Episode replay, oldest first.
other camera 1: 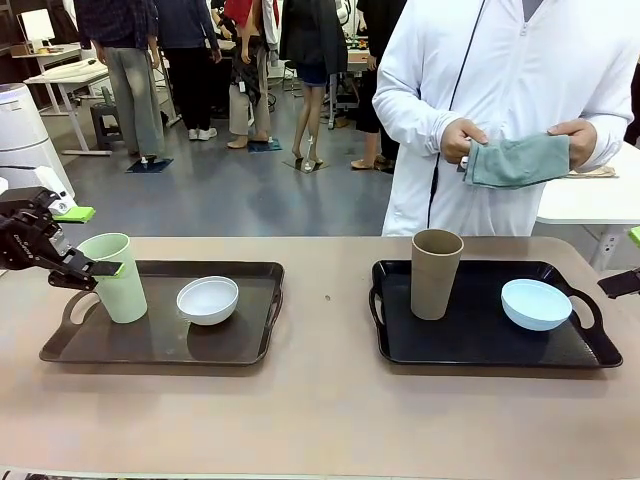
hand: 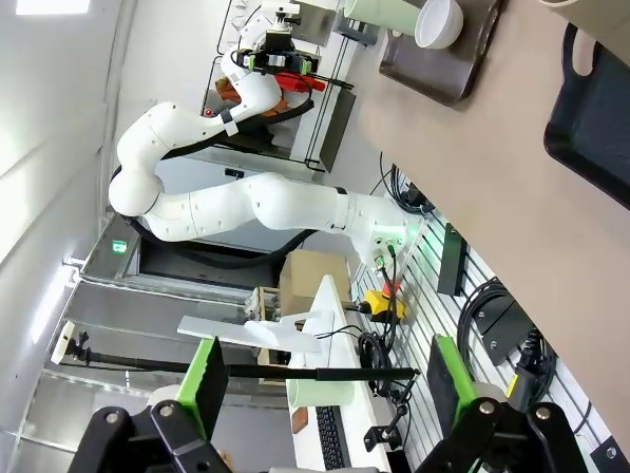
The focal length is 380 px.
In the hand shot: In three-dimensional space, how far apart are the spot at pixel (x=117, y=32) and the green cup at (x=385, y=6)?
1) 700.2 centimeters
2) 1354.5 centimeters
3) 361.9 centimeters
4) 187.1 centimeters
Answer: 3
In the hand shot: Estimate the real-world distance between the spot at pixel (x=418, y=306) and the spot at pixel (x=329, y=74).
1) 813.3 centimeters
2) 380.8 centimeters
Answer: 2
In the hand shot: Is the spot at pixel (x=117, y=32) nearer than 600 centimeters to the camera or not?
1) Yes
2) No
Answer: 1
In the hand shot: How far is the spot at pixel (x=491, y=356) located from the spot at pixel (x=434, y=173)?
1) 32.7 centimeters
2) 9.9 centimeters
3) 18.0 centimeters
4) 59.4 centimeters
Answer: 1
